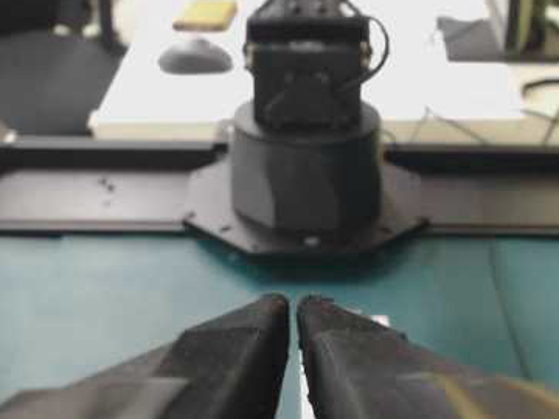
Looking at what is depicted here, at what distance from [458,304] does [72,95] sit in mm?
1328

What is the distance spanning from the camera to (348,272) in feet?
2.563

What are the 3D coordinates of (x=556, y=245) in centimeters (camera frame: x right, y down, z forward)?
(22.7, 3.0, 82.0)

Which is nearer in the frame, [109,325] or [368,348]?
[368,348]

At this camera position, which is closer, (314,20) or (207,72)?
(314,20)

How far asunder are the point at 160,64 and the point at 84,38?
93.4cm

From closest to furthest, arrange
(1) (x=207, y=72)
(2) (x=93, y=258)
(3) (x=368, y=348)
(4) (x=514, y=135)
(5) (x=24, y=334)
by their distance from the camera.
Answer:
(3) (x=368, y=348) → (5) (x=24, y=334) → (2) (x=93, y=258) → (4) (x=514, y=135) → (1) (x=207, y=72)

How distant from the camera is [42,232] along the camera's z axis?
841 millimetres

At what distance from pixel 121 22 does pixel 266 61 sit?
1.922 m

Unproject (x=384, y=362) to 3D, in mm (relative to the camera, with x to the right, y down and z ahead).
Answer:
(12, 17, 112)

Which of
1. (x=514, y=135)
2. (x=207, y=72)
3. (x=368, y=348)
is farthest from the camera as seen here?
(x=207, y=72)

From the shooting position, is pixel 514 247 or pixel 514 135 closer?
pixel 514 247

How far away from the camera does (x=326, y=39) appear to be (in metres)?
0.720

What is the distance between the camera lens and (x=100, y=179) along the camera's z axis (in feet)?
3.092

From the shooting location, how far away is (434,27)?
1476mm

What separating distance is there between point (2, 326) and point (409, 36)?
87.5cm

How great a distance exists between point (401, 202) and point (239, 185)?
14.1cm

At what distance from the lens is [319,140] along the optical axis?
0.754 meters

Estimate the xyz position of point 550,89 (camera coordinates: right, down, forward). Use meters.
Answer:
(0.333, -0.148, 1.243)

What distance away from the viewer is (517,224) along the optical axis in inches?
33.46

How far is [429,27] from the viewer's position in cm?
147.4

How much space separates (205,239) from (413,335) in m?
0.211

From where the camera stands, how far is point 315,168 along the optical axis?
76.2cm
